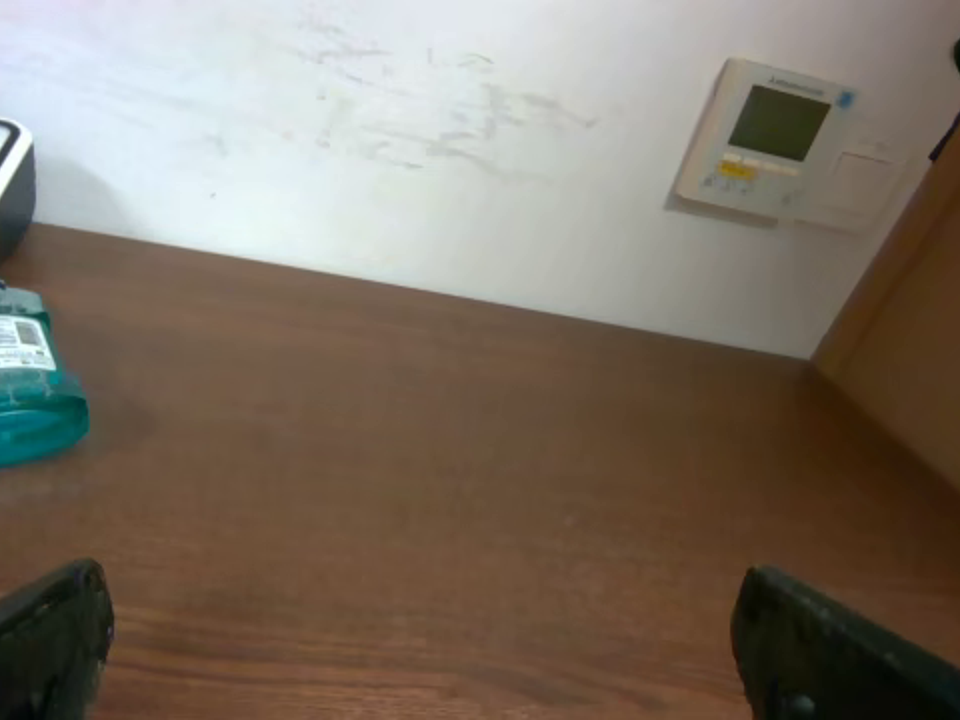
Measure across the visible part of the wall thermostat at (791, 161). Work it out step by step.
True size ≈ 12.8 cm
Endpoints: (777, 217), (813, 78)
Apparent size = √((813 - 777)² + (217 - 78)²) = 144 px
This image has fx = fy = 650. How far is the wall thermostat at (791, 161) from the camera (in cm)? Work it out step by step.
Depth = focal length × true size / apparent size = 650 × 12.8 / 144 = 57.8 cm
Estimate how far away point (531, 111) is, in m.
0.57
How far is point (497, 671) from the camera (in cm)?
28.7
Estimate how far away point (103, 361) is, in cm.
41.8
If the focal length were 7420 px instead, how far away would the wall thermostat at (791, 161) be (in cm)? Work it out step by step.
Depth = focal length × true size / apparent size = 7420 × 12.8 / 144 = 659.6 cm
